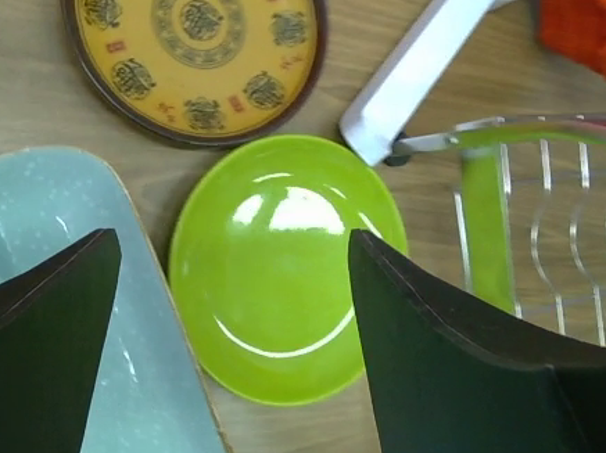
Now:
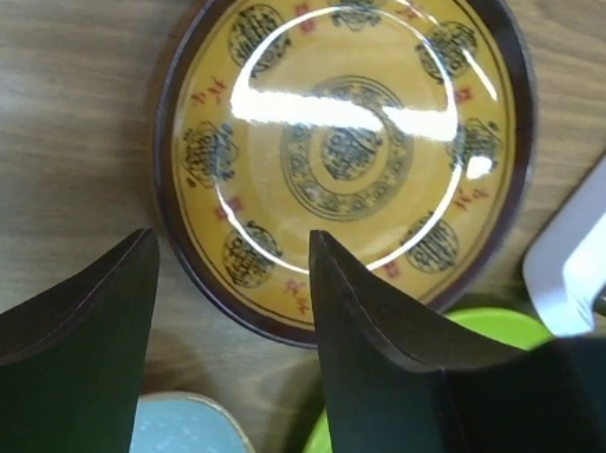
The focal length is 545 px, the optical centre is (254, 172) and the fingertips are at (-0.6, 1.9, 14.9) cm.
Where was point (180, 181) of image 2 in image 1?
[81, 20]
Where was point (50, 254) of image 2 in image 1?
out of view
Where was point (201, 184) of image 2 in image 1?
[96, 26]
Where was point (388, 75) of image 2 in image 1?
out of view
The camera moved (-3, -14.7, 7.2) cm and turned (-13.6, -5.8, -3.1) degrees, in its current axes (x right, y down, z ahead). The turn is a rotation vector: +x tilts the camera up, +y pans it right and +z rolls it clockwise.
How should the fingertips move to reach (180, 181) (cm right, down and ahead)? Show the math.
Match in image 1: (81, 20)
Lens distortion: small
Without the rotation = (81, 20) rotated by (13.6, 5.8, 3.1) degrees = (138, -135)
Parallax in y = -135 − 181 = -316 px
Pixels from centre = -135 − 172 = -307 px
Depth = (focal length × move down − pixels from centre × move ahead) / parallax = (545 × (-14.7) − (-307) × 7.2) / (-316) = (-8011.5 − (-2210.4)) / (-316) = -5801.1 / (-316) = 18.4 cm
Right of the camera = (x − centre x) × depth / focal length = (180 − 254) × 18.4 / 545 = -2.5 cm
Down from the camera = (y − centre y) × depth / focal length = (181 − 172) × 18.4 / 545 = 0.3 cm
Offset = (right, down, depth) − fingertips = (-2.5, 0.3, 18.4) − (-0.6, 1.9, 14.9) = (-1.9, -1.6, 3.5) cm
Would closing now pinch that exact spot? no
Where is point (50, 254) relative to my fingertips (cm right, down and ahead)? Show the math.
Match in image 1: out of view, so can't triangulate
Estimated depth ≈ 18.2 cm
Right of the camera = (x − centre x) × depth / focal length = (50 − 254) × 18.2 / 545 = -6.8 cm
Down from the camera = (y − centre y) × depth / focal length = (254 − 172) × 18.2 / 545 = 2.7 cm
Offset = (right, down, depth) − fingertips = (-6.8, 2.7, 18.2) − (-0.6, 1.9, 14.9) = (-6.2, 0.8, 3.3) cm
Would closing now pinch that exact spot? no
